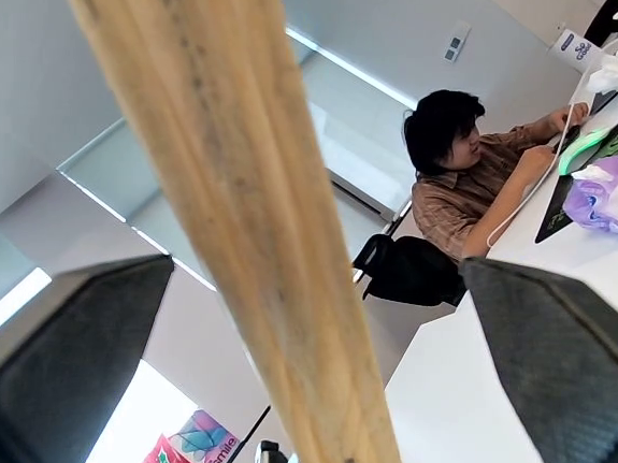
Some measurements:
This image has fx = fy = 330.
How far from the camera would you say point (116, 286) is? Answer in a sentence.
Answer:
The photo places point (116, 286) at a depth of 0.069 m.
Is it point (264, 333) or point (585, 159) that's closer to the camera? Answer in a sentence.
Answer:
Between point (585, 159) and point (264, 333), the nearer to the camera turns out to be point (264, 333).
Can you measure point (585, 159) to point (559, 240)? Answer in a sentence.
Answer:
Point (585, 159) and point (559, 240) sit about 0.265 m from each other.
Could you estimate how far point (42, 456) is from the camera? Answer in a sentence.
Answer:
By my estimate, point (42, 456) is 0.050 m from the camera.
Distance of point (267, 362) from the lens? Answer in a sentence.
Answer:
The camera's distance to point (267, 362) comes out to 0.088 m.
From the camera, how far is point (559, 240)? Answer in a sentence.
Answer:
The depth of point (559, 240) is 0.568 m.
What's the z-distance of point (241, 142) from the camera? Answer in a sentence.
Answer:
The distance from the camera to point (241, 142) is 0.064 m.
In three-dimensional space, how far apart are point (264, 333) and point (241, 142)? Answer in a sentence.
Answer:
The Euclidean distance from point (264, 333) to point (241, 142) measures 0.048 m.
